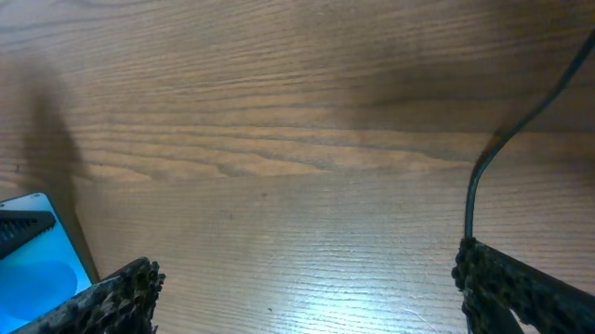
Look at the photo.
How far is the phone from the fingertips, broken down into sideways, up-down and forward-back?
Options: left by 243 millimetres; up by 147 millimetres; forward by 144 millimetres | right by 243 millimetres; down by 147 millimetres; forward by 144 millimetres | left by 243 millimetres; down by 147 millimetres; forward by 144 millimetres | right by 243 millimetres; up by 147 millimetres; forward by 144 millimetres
left by 243 millimetres; down by 147 millimetres; forward by 144 millimetres
